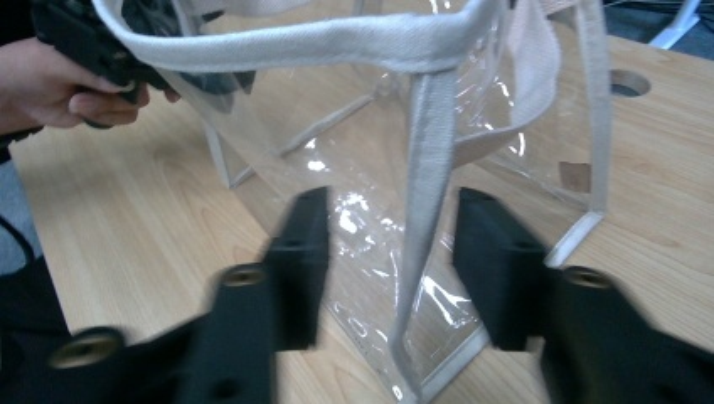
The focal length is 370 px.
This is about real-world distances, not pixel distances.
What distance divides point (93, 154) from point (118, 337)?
43.5cm

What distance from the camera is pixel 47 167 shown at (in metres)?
0.400

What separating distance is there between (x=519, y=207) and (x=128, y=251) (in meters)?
0.324

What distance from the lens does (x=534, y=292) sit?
79mm

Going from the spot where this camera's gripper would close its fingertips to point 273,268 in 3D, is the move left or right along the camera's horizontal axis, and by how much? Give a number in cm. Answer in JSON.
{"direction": "left", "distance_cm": 2.6}

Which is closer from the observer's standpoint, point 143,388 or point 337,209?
point 143,388

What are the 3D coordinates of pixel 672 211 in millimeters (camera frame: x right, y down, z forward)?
(236, 7, 271)

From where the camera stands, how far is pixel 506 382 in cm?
21.0

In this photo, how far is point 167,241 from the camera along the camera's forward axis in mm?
309

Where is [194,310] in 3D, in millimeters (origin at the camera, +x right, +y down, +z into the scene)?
(-117, 79, 264)

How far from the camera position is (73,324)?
269mm

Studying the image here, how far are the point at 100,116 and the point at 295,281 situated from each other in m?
0.284

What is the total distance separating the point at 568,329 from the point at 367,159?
0.945 ft

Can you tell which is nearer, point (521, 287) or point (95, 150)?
point (521, 287)

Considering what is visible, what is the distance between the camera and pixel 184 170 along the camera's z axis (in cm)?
36.8

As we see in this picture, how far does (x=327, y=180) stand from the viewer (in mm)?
333

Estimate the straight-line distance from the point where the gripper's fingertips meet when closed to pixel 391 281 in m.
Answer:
0.157

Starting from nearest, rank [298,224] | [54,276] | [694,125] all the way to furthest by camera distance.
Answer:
1. [298,224]
2. [54,276]
3. [694,125]

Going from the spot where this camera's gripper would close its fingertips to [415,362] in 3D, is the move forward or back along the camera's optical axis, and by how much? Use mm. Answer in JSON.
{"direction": "forward", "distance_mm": 111}

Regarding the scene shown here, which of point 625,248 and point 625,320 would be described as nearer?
point 625,320

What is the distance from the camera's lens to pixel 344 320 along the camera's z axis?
0.246 metres

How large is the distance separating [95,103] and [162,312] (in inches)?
6.31

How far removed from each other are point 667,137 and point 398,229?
0.837ft

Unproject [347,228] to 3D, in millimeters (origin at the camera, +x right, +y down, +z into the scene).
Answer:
(-7, 21, 296)

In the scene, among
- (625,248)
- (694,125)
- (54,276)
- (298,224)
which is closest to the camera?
(298,224)

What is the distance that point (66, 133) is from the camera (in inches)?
17.38

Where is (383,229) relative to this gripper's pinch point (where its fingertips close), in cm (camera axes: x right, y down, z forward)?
(1.2, 1.6, 17.9)
